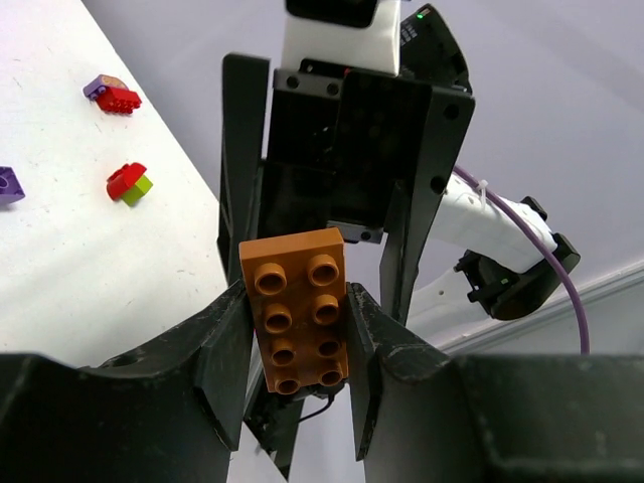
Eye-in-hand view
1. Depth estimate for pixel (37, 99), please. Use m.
0.470 m
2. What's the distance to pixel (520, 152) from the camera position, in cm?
71.4 cm
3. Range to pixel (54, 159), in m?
0.450 m
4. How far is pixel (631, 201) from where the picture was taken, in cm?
71.8 cm
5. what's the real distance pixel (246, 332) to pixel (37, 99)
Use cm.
50.6 cm
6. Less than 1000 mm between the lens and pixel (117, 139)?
Yep
